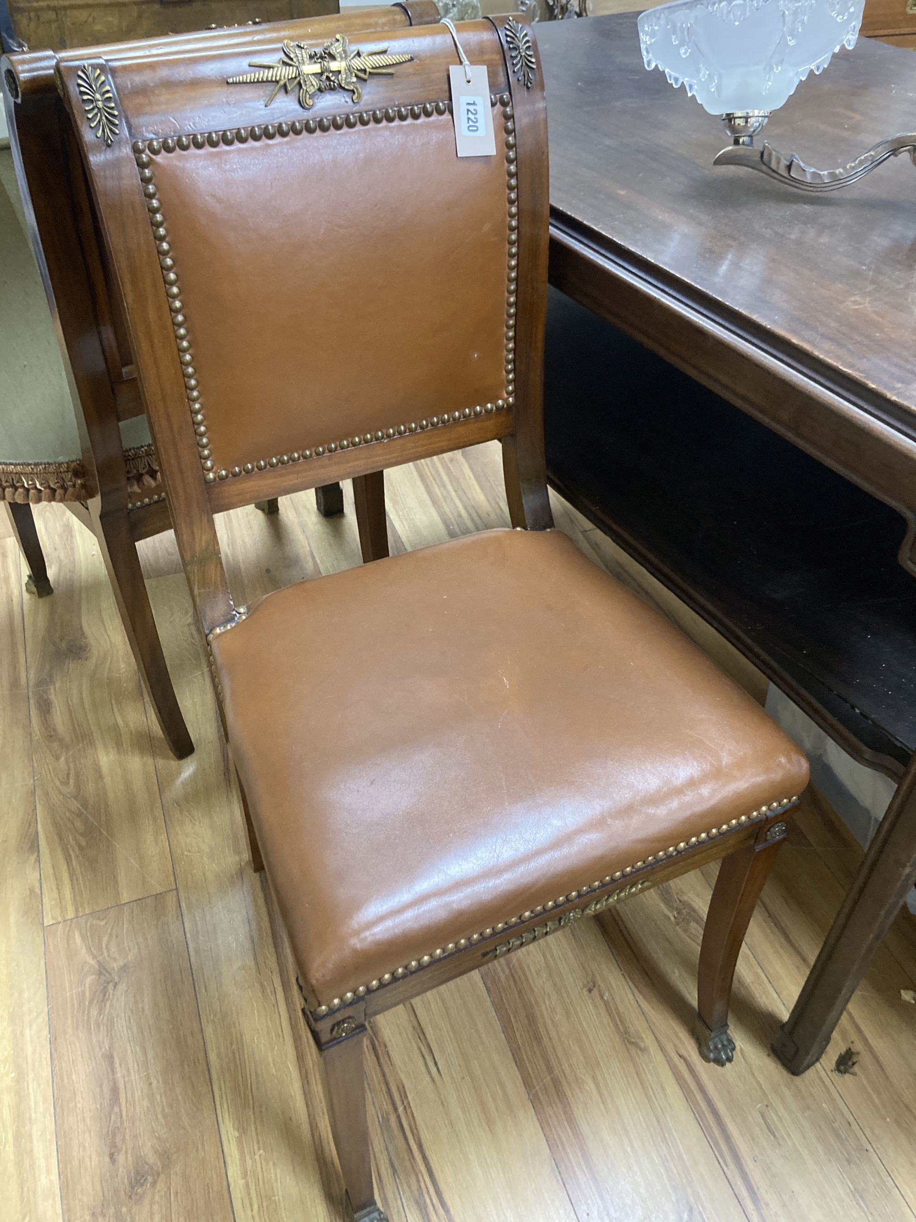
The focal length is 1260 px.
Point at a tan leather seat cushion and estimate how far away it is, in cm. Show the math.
Pixel: (471, 746)
Opposite edges: (242, 780), (750, 702)
Apparent span = √((750 - 242)² + (780 - 702)²) = 514 px
True span ≈ 42.6 cm
Depth = focal length · true span / apparent span = 1260 · 42.6 / 514 = 104.4 cm
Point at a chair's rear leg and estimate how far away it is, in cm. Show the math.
Pixel: (142, 626)
Opposite edges: (108, 518), (183, 758)
Apparent span = √((183 - 108)² + (758 - 518)²) = 251 px
True span ≈ 28.5 cm
Depth = focal length · true span / apparent span = 1260 · 28.5 / 251 = 143.1 cm
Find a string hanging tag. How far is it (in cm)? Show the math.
Pixel: (471, 104)
Opposite edges: (446, 17), (479, 156)
Apparent span = √((479 - 446)² + (156 - 17)²) = 143 px
True span ≈ 12.4 cm
Depth = focal length · true span / apparent span = 1260 · 12.4 / 143 = 109.3 cm
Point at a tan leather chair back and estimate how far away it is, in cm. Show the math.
Pixel: (317, 258)
Opposite edges: (219, 620), (356, 33)
Apparent span = √((356 - 219)² + (620 - 33)²) = 603 px
True span ≈ 52.5 cm
Depth = focal length · true span / apparent span = 1260 · 52.5 / 603 = 109.7 cm
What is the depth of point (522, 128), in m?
1.125
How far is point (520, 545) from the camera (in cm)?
124.0
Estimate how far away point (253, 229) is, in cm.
105.8
